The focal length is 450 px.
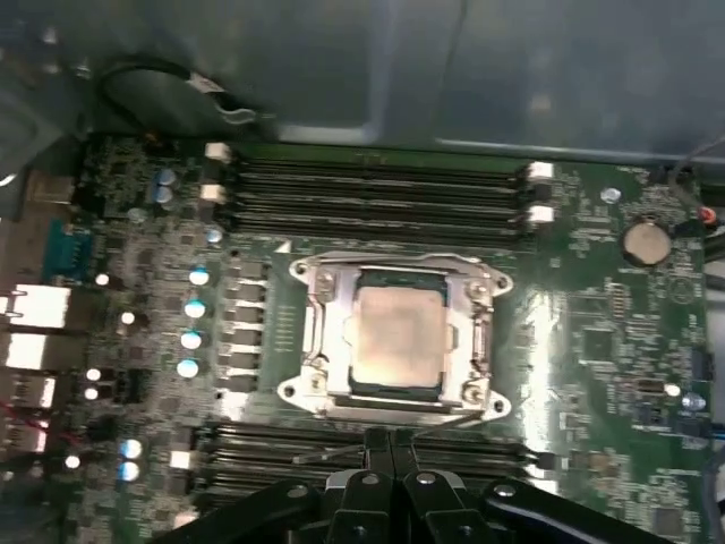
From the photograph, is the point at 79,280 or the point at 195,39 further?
the point at 79,280

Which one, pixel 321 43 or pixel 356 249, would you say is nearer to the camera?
pixel 321 43

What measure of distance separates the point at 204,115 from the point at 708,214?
229 millimetres

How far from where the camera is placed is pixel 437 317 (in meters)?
0.199

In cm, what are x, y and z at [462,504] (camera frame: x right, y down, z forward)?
(2.4, 5.2, 10.3)

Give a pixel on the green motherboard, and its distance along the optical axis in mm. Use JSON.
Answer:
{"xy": [588, 341], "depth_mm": 204}

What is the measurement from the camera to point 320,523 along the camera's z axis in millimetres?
103

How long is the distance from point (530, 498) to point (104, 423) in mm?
175

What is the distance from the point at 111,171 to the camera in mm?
220

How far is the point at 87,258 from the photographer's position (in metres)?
0.210

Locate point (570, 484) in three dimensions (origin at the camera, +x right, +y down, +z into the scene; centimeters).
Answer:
(9.2, 9.1, 19.5)

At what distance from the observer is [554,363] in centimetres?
20.3

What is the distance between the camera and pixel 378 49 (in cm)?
15.3

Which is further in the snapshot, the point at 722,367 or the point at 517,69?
the point at 722,367

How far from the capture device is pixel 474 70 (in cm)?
16.0

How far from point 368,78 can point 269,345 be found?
12.1cm

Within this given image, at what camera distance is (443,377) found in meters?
0.196

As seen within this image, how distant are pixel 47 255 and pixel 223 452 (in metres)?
0.119
